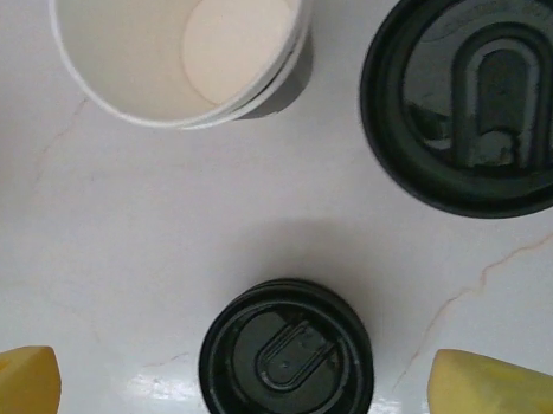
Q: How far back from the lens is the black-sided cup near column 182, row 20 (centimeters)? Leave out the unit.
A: 22
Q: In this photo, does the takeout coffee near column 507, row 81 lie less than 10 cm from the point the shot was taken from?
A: nope
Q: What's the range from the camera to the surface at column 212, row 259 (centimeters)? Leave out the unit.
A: 29
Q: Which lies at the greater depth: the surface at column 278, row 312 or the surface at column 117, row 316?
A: surface at column 117, row 316
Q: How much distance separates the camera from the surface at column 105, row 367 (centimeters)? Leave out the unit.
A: 31
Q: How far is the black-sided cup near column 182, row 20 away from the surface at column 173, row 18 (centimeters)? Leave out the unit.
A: 1
